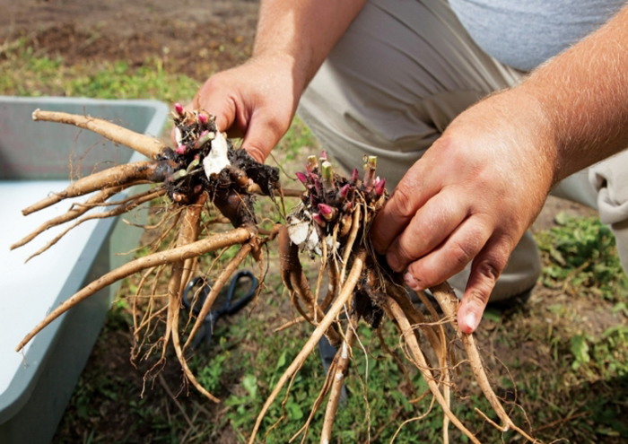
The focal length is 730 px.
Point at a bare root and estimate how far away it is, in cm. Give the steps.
Location: (106, 131)
Edges: (36, 109), (165, 147)
Apparent span = √((165 − 36)² + (147 − 109)²) = 134 px
True span ≈ 11.0 cm
Depth = focal length × true span ÷ apparent span = 730 × 11.0 ÷ 134 = 59.9 cm
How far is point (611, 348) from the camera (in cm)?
71.7
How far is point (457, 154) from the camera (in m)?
0.468
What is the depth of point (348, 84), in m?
0.724
